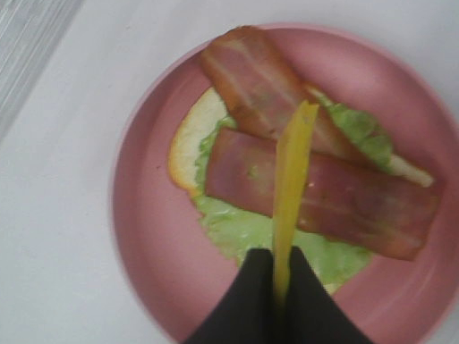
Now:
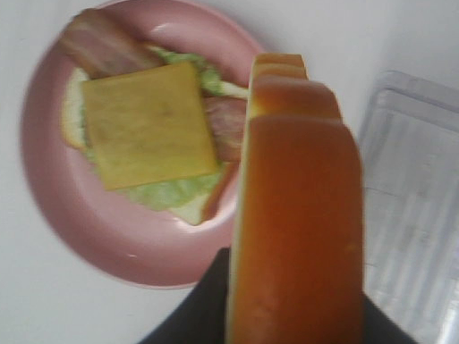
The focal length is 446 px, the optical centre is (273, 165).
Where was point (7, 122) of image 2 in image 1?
[87, 127]
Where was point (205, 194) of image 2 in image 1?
[339, 284]
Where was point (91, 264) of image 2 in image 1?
[175, 339]
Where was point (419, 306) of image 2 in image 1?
out of view
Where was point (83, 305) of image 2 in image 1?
out of view
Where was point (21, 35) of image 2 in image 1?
[129, 22]
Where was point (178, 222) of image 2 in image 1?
hidden
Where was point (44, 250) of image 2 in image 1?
[101, 295]
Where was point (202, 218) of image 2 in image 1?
hidden
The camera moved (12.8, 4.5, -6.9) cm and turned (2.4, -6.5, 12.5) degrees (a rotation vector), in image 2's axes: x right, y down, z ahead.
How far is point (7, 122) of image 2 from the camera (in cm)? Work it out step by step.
Match in image 1: (87, 127)
Lens distortion: small
Without the rotation = (87, 127) rotated by (-2.4, 6.5, -12.5) degrees = (142, 181)
Disparity in x = 142 - 7 = 135 px
Pixels from centre = 142 - 273 = -131 px
Depth = (focal length * move right - pixels from centre * move ahead) / disparity = (446 * 12.8 - (-131) * (-6.9)) / 135 = (5708.8 - 903.9) / 135 = 4804.9 / 135 = 35.6 cm
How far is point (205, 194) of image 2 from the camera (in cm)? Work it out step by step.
Match in image 1: (339, 284)
Lens distortion: small
Without the rotation = (339, 284) rotated by (-2.4, 6.5, -12.5) degrees = (420, 284)
Disparity in x = 420 - 205 = 215 px
Pixels from centre = 420 - 273 = 147 px
Depth = (focal length * move right - pixels from centre * move ahead) / disparity = (446 * 12.8 - 147 * (-6.9)) / 215 = (5708.8 - (-1014.3)) / 215 = 6723.1 / 215 = 31.3 cm
